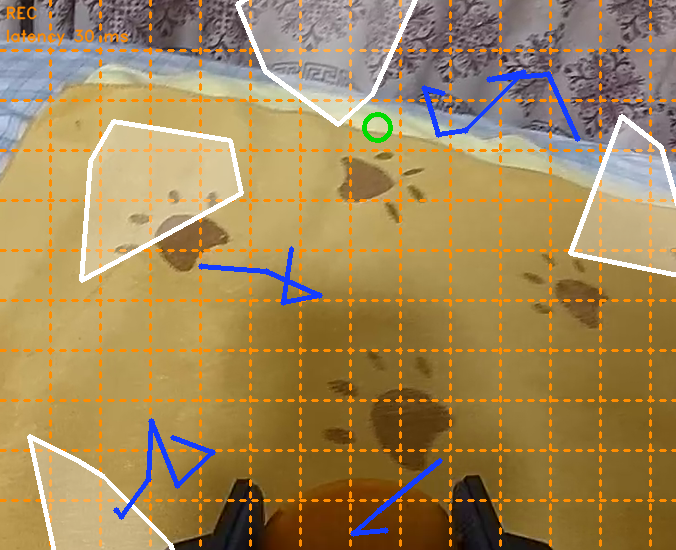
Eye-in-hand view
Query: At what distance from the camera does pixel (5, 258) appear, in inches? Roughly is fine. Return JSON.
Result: {"answer_in": 11}
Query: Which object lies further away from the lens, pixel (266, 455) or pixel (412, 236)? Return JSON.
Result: {"answer": "pixel (412, 236)"}
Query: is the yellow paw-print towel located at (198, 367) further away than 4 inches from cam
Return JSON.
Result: {"answer": true}
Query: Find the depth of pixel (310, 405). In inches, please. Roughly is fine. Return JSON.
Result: {"answer_in": 10}
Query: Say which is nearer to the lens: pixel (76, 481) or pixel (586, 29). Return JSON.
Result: {"answer": "pixel (76, 481)"}
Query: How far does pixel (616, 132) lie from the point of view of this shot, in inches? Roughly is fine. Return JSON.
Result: {"answer_in": 29}
